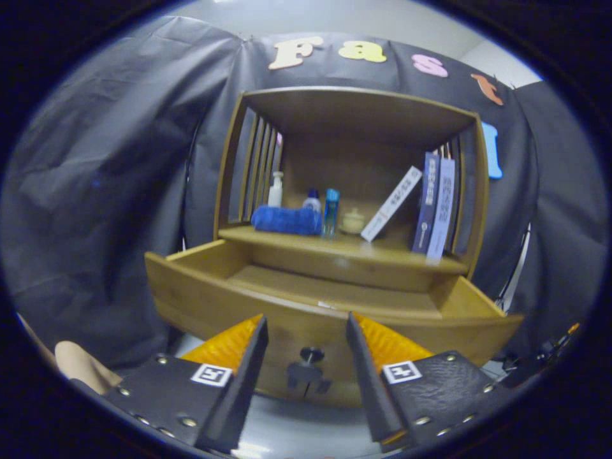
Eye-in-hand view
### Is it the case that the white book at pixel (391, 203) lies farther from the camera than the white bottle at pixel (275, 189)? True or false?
false

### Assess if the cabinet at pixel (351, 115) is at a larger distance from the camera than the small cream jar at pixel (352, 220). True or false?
false

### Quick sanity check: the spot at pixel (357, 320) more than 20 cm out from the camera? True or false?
false

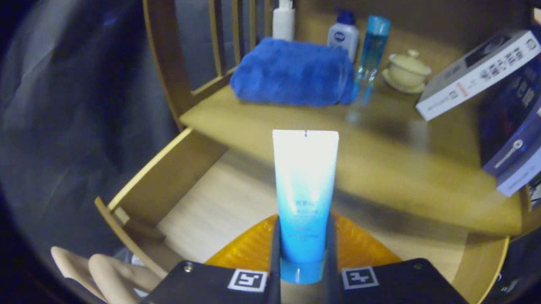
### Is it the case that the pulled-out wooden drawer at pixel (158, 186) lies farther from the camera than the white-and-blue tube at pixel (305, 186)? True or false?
true

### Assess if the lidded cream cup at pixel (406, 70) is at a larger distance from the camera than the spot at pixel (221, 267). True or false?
true

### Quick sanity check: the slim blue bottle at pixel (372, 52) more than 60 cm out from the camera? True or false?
false

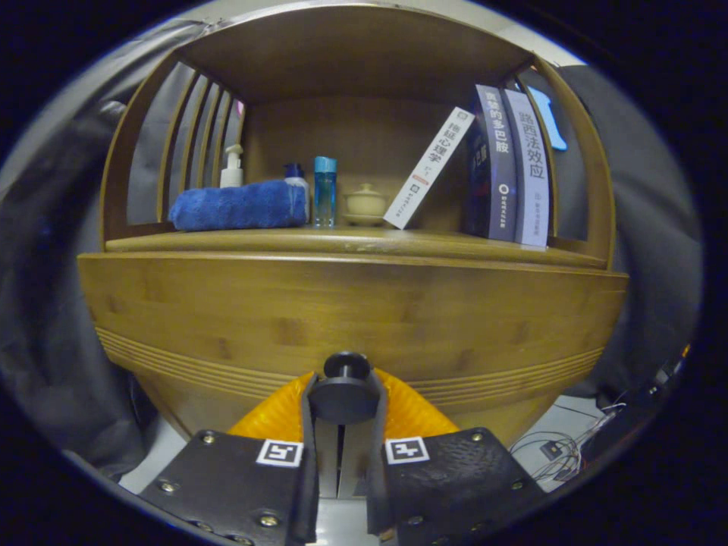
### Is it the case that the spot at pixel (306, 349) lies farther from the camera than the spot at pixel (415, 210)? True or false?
false

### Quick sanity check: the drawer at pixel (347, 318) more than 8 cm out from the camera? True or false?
true

